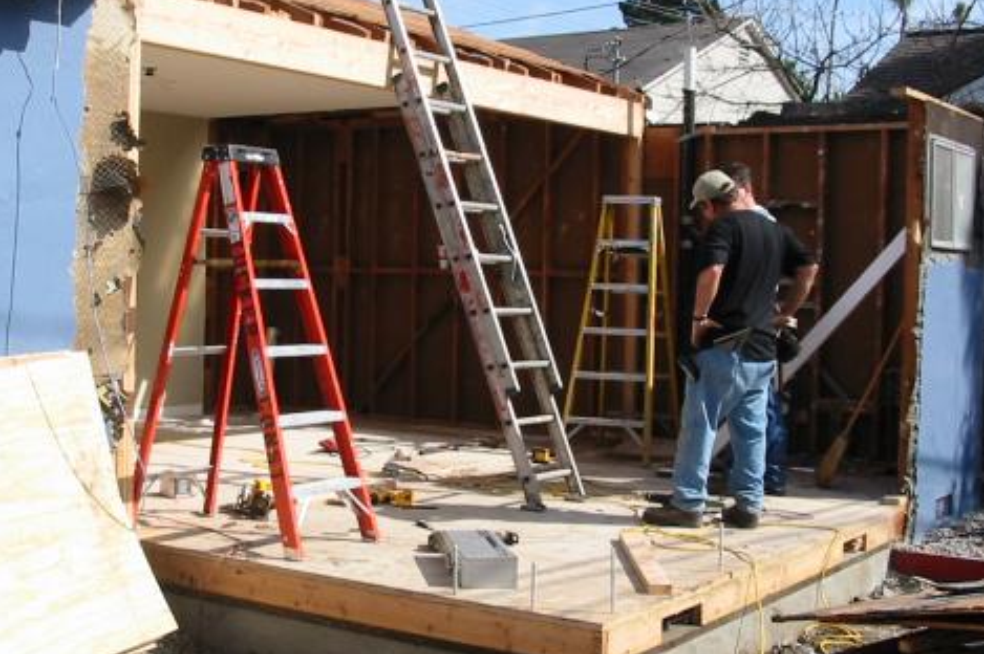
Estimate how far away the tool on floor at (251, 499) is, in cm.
699.6
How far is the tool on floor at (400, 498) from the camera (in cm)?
759.4
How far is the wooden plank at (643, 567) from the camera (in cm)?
591.4
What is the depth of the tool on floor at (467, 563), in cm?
557.8
